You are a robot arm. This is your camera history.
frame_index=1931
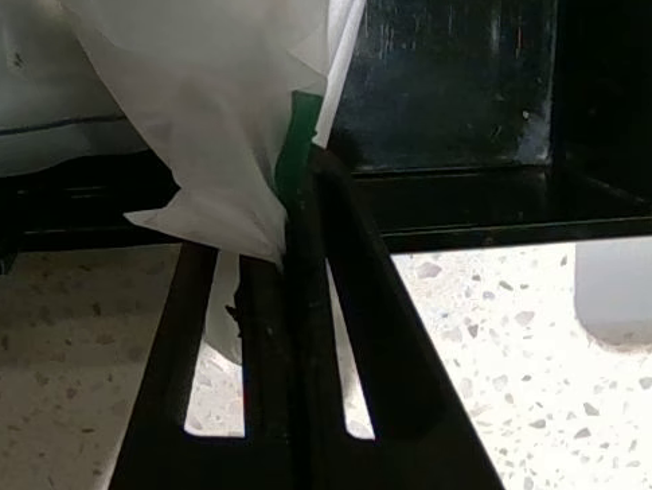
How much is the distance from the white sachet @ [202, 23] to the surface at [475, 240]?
7.6 cm
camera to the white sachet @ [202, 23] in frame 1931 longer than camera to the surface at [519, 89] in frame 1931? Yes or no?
No
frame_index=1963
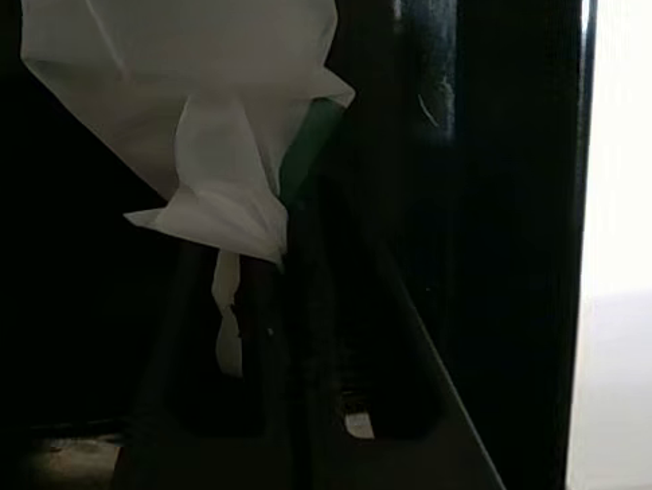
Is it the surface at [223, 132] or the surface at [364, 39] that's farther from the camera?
The surface at [364, 39]
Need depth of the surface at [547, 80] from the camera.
12.2 cm
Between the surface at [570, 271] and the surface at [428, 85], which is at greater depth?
The surface at [428, 85]
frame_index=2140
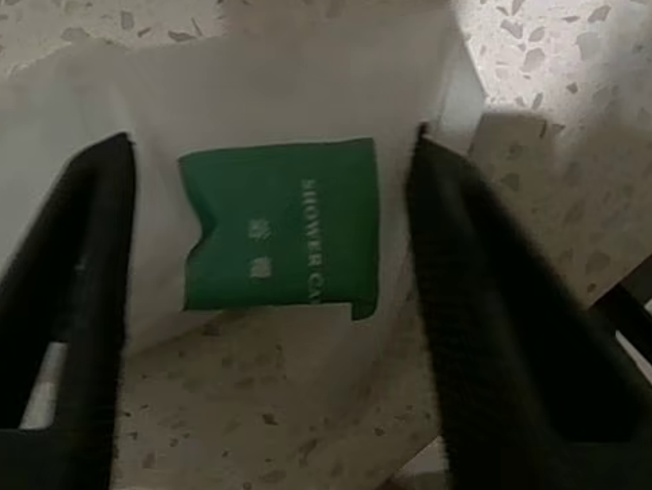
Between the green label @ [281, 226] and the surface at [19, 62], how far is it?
4.9 cm
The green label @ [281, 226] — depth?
12.6 cm
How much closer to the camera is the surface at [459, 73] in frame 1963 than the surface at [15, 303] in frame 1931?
6.1 cm
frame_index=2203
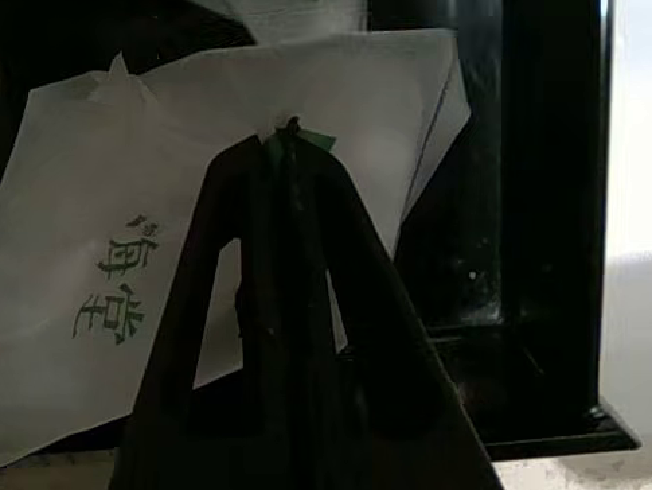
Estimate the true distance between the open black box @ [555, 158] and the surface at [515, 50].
2.3 cm
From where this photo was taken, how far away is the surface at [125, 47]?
16.4 cm
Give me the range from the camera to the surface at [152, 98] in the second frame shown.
11.1 cm
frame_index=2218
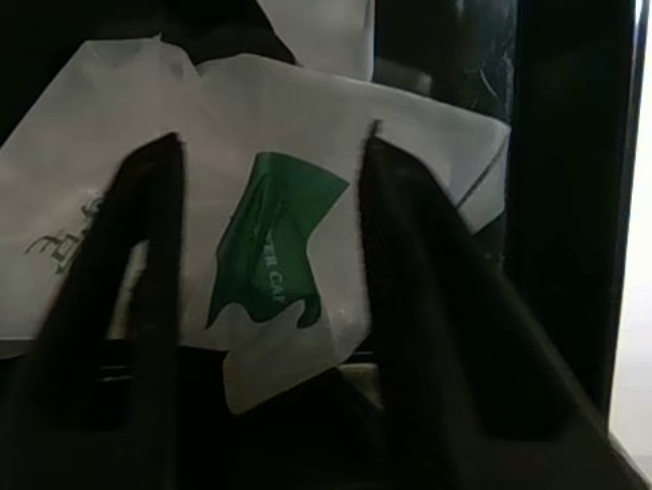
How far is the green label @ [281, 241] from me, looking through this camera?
14.5 cm
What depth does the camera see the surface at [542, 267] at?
16.1 cm
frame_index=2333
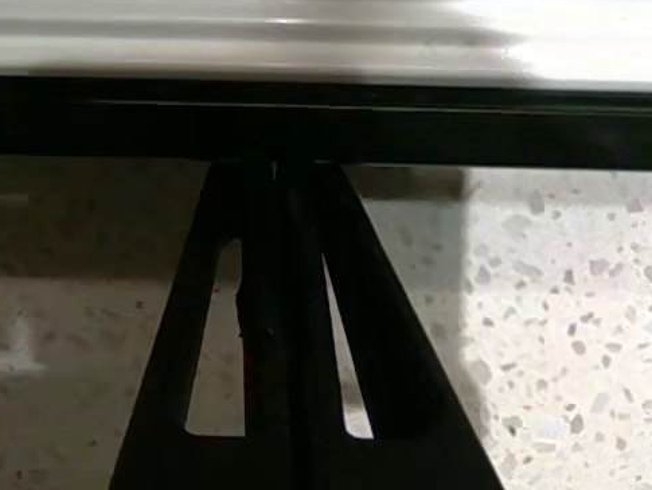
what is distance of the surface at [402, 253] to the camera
18.4 cm
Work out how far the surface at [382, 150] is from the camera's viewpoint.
11.2 cm
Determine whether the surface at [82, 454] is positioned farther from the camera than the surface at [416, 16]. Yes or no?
Yes
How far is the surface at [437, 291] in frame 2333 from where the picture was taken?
18.7 cm
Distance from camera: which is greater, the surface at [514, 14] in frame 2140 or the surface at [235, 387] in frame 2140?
The surface at [235, 387] in frame 2140
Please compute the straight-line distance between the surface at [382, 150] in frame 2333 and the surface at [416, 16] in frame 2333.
1.7 cm
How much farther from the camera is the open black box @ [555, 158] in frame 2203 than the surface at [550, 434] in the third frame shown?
7.5 cm
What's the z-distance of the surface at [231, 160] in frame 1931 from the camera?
10.9 cm
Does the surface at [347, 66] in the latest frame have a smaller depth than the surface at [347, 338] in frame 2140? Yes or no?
Yes
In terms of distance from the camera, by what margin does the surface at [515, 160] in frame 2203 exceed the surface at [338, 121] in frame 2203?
3.1 cm
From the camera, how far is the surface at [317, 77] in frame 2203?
14.3 cm
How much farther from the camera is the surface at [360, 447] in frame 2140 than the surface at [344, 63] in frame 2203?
3.5 cm
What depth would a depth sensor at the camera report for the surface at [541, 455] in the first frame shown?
24.9 cm
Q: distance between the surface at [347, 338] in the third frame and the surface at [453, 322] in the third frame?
5.5 cm
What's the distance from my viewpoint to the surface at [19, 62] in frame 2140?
13.2 cm
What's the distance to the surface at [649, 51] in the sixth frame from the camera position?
11.5 cm
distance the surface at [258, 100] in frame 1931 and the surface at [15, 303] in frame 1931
12.4 cm
